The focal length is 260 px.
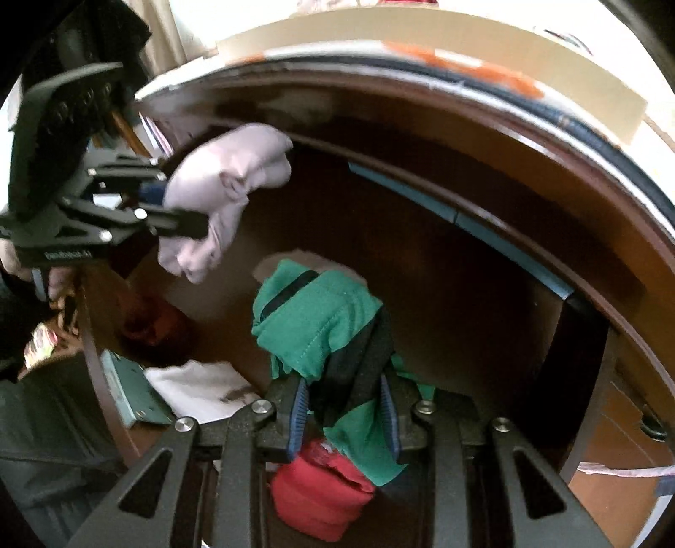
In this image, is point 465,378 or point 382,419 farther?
point 465,378

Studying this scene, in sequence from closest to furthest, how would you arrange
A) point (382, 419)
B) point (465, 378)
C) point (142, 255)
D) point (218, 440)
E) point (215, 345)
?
point (218, 440)
point (382, 419)
point (465, 378)
point (215, 345)
point (142, 255)

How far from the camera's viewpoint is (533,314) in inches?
6.18

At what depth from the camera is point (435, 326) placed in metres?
0.170

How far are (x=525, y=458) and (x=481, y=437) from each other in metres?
0.017

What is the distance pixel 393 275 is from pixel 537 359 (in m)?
0.130

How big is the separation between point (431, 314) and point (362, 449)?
113 mm

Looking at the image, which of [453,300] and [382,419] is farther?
[453,300]

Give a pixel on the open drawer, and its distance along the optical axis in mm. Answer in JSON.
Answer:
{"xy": [464, 295], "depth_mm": 174}

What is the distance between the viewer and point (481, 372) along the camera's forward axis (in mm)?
149

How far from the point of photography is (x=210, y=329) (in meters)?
0.197

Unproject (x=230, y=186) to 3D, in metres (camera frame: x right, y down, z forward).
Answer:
(-0.062, -0.058, 0.130)

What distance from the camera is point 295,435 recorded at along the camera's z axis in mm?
68

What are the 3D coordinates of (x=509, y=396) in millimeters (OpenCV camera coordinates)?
(116, 73, 139)

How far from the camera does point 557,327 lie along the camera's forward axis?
149mm

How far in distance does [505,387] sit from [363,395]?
0.395 ft

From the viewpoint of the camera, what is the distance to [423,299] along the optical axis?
18.0 centimetres

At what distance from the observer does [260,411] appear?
2.80 inches
